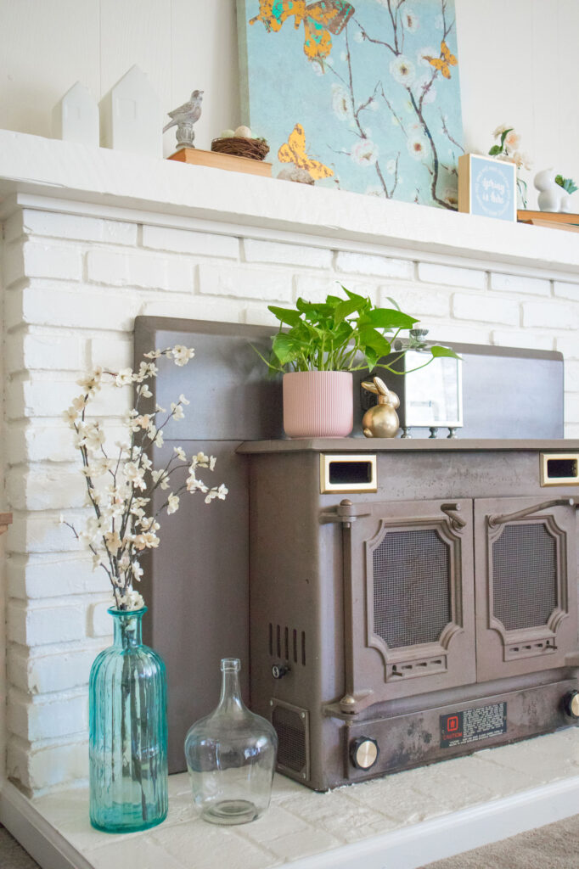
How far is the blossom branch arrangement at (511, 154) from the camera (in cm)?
263.9
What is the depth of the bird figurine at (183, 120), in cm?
203.3
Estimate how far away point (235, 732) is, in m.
1.661
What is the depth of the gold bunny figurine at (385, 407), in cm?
202.1
